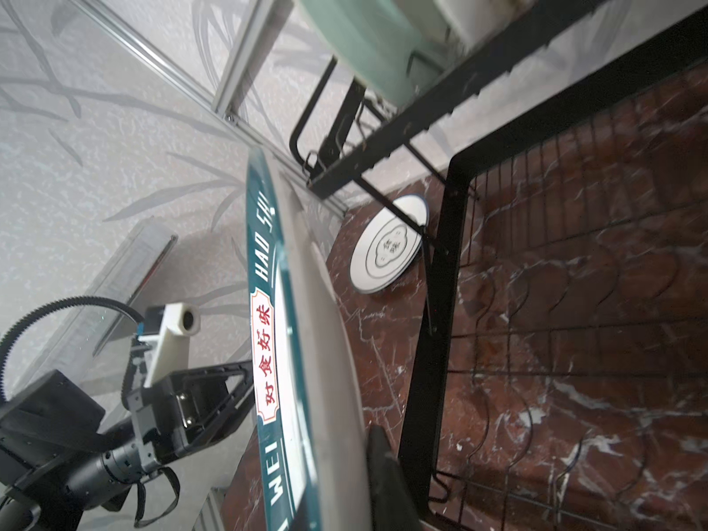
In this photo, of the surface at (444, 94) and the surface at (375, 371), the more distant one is the surface at (375, 371).
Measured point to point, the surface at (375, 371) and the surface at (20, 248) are 65.8 centimeters apart.
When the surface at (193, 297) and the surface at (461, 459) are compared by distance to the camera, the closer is the surface at (461, 459).
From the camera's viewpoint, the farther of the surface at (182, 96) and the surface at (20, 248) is the surface at (182, 96).
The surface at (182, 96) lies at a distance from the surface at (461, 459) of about 84.5 centimeters.
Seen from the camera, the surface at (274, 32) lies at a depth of 51.4 centimeters.
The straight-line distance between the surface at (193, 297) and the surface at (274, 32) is 52.7 centimeters.
